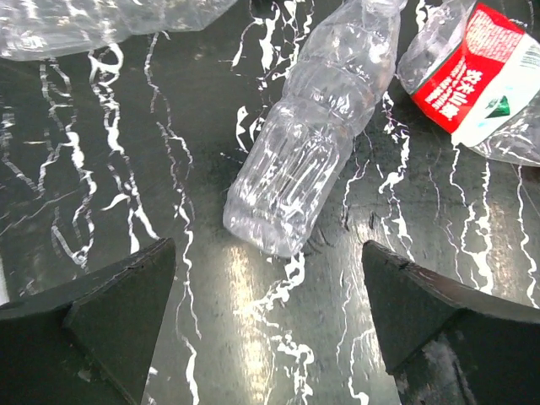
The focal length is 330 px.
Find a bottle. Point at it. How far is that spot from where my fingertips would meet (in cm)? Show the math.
Where the fingertips would meet: at (266, 248), depth ≈ 14.9 cm
Bottle: at (342, 75), depth ≈ 20.2 cm
Forward = object depth - fingertip depth = 20.2 - 14.9 = 5.3 cm
Right of the fingertips ≈ 4.6 cm
Down from the fingertips ≈ -9.9 cm
Straight-line distance = √(forward² + right² + down²) = √(5.3² + 4.6² + (-9.9)²) = 12.1 cm
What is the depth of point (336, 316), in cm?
26.9
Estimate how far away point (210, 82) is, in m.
0.259
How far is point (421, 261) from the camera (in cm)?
26.4
